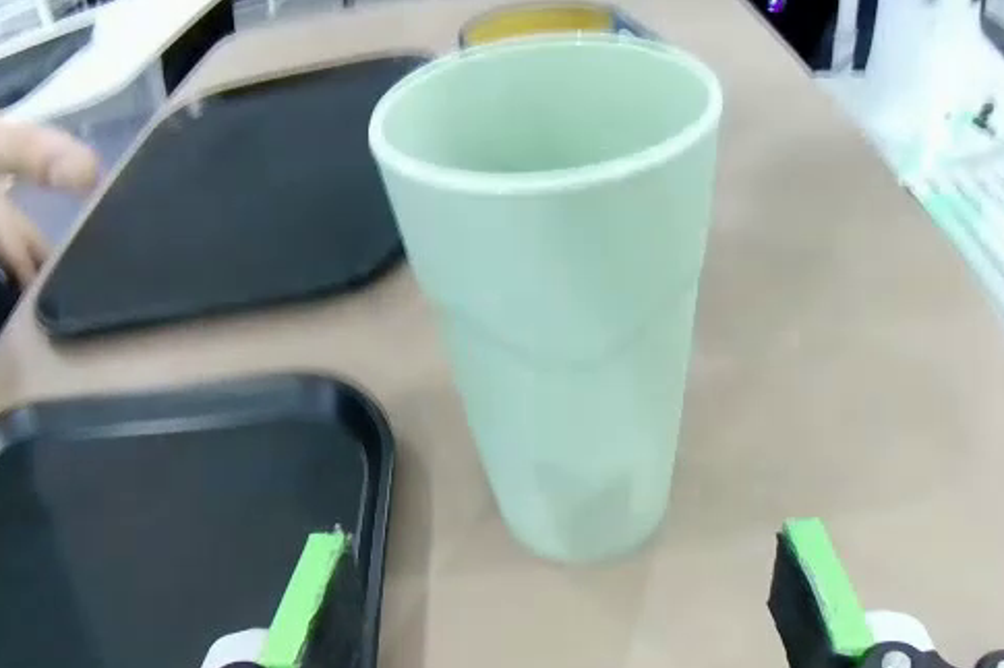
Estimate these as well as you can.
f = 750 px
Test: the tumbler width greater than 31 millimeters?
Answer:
yes
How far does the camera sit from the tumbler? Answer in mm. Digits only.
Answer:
166
